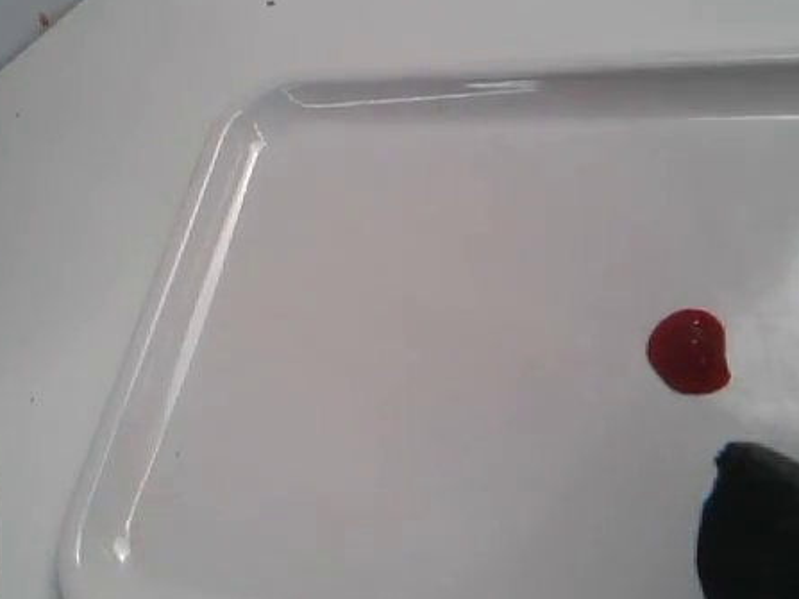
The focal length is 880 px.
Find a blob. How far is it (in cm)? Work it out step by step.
Location: (689, 354)
Opposite edges: (681, 310), (692, 394)
Apparent size = sqrt((692 - 681)**2 + (394 - 310)**2) = 85 px
Real size ~ 2.3 cm
Depth = focal length * real size / apparent size = 880 * 2.3 / 85 = 23.8 cm
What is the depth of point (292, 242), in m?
0.285
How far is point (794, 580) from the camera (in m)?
0.089
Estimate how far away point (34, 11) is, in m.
0.374
